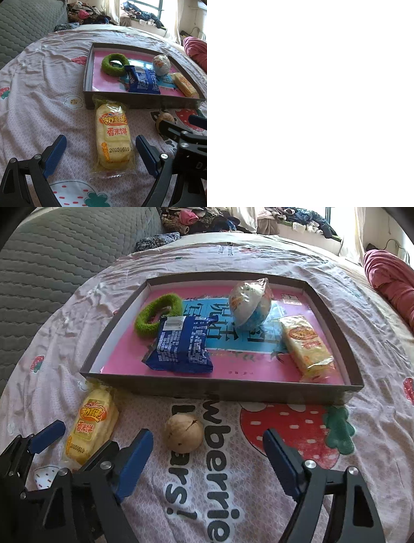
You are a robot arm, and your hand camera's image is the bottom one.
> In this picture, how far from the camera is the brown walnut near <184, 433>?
about 11 cm
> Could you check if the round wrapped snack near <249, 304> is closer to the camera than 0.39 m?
yep
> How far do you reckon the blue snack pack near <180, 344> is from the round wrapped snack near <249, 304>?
about 8 cm
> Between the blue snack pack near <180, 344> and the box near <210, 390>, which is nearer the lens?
the box
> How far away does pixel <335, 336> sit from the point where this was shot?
about 16 cm
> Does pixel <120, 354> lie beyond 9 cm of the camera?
yep
